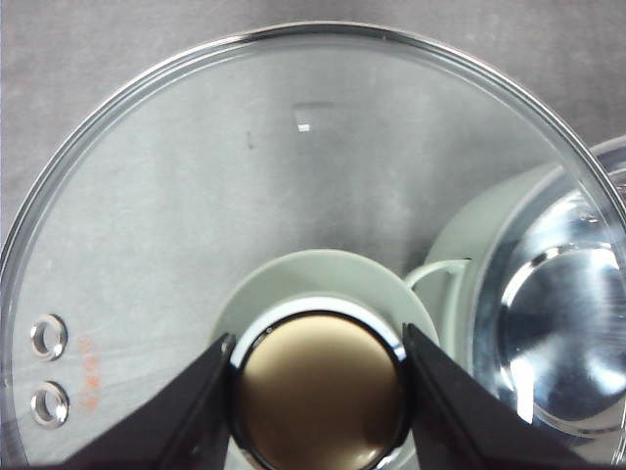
From this vantage point, how far off is the surface at (37, 73)? It's about 39.0 cm away.
Can you measure the surface at (466, 129) to the surface at (301, 440)? About 33.8 cm.
Depth to the surface at (466, 129), please. It's 38.2 cm away.
Depth reading at the surface at (294, 300)? That's 10.6 cm.
Give an estimate of the distance between the surface at (107, 222) and the surface at (294, 300). approx 32.3 cm
Which is at a greater distance from the camera, the surface at (562, 124) or the surface at (301, 440)? The surface at (562, 124), by depth.
Which is further off, the surface at (107, 222) or the surface at (477, 422)? Farther: the surface at (107, 222)
How far apart, point to point, are the surface at (37, 73) and the surface at (562, 124)? I'd say 41.8 cm.
